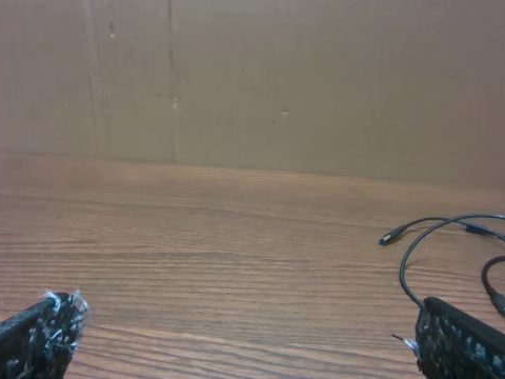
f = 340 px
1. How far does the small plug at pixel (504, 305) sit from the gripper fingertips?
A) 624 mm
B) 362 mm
B)
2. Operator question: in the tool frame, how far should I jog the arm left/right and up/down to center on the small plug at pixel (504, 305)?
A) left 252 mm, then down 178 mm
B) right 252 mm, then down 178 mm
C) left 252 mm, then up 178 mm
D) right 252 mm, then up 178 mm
B)
